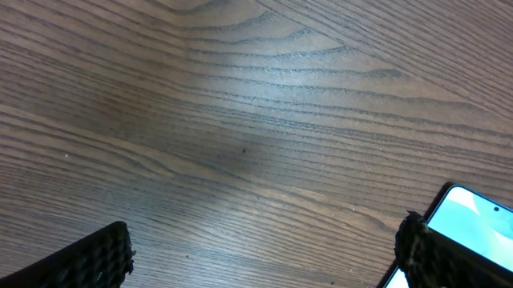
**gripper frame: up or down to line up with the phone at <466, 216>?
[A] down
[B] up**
[A]

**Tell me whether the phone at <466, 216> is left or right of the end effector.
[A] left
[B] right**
[B]

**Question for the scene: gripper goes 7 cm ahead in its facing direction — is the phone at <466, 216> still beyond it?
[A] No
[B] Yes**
[B]

